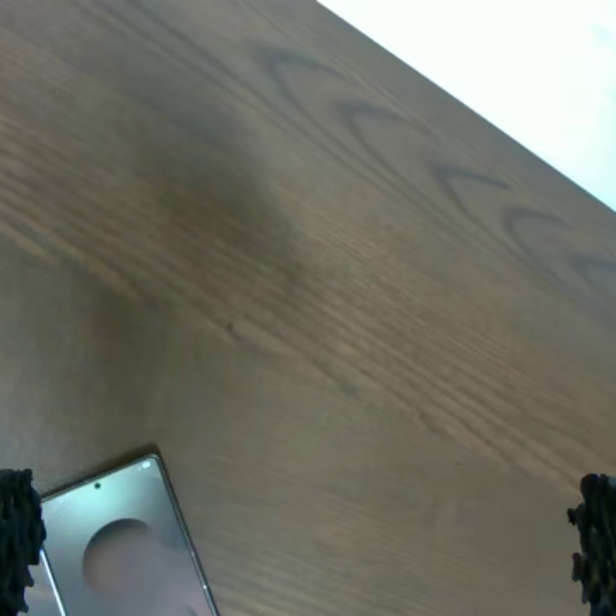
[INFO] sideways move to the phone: Left: 12 cm.
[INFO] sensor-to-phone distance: 34 cm.
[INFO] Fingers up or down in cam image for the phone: Down.
